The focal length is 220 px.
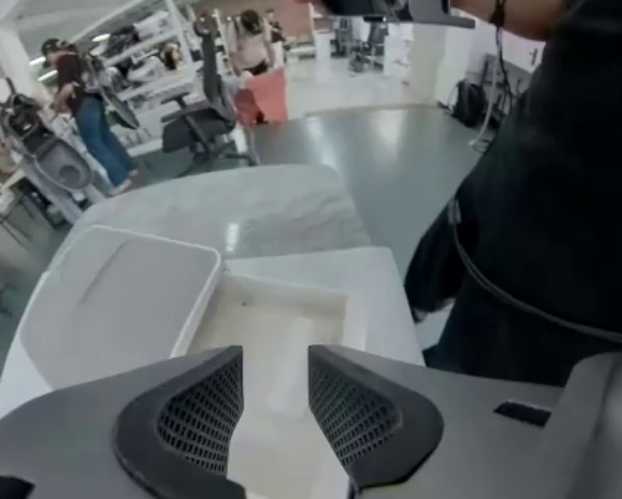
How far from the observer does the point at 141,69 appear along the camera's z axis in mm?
1403

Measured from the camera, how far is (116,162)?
1.455m

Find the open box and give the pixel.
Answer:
[290,323]

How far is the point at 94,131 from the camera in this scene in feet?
3.787

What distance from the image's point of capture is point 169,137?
117.2 cm

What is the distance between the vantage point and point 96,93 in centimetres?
103.1
